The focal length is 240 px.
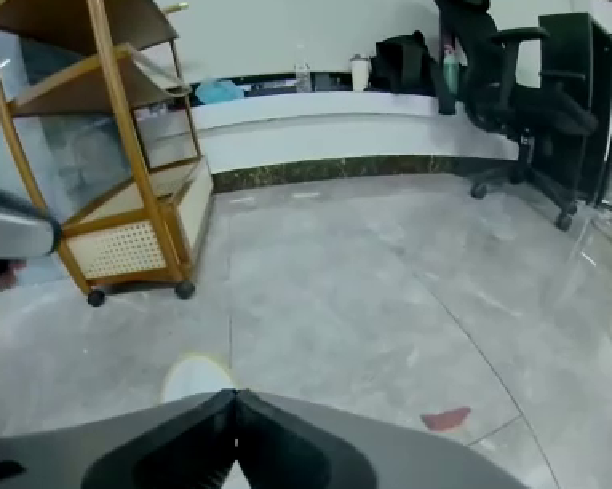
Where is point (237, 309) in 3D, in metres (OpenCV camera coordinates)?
(-0.128, 0.124, 0.432)

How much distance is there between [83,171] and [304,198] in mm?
786

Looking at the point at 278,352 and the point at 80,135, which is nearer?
the point at 278,352

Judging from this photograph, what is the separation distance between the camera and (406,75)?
0.993 metres

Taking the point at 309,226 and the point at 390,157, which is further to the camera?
the point at 390,157

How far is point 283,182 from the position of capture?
1.153m

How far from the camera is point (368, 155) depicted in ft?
3.962

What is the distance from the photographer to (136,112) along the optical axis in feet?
2.679

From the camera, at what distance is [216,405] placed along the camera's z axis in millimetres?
75

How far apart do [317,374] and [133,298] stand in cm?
43.2

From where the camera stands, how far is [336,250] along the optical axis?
0.630 meters

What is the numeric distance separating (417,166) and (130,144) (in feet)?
4.490

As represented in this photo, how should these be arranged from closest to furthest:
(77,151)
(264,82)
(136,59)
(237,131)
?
1. (136,59)
2. (77,151)
3. (237,131)
4. (264,82)

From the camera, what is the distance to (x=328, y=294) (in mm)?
478

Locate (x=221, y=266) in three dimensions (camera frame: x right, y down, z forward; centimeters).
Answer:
(-20.6, 5.2, 55.8)

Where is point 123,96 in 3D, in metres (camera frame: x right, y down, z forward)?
(-0.260, -0.243, 0.270)

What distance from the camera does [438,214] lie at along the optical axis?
2.797 ft

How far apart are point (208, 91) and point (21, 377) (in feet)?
3.885

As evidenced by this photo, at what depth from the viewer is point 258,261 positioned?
0.580 meters

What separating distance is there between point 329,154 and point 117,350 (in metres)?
1.139

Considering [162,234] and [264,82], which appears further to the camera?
[264,82]

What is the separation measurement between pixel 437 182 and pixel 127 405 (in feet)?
4.756

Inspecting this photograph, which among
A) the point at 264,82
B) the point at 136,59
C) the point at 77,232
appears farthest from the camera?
the point at 264,82
